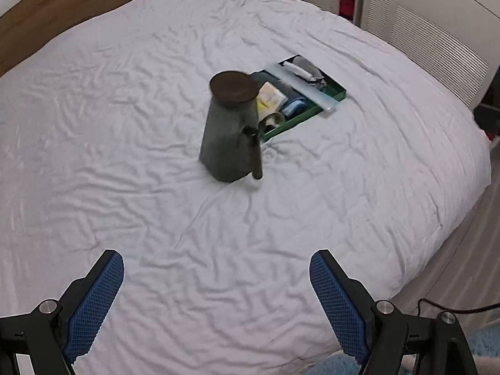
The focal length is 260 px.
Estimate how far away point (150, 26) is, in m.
1.040
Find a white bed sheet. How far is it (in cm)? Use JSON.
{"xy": [215, 317], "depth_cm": 42.3}
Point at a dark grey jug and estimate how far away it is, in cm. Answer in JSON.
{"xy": [232, 142], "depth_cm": 47.7}
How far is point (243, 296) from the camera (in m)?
0.434
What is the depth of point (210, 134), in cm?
49.9
